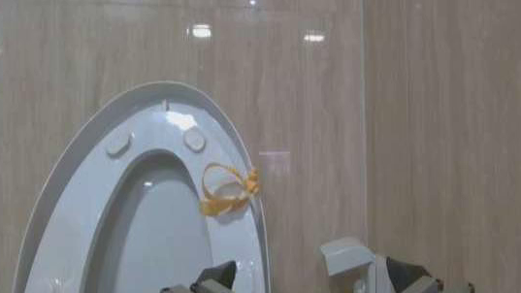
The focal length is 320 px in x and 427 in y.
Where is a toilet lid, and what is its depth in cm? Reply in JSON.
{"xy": [117, 232], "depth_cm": 52.8}
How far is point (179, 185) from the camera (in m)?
0.575
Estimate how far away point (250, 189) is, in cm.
52.2
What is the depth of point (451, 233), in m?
0.553
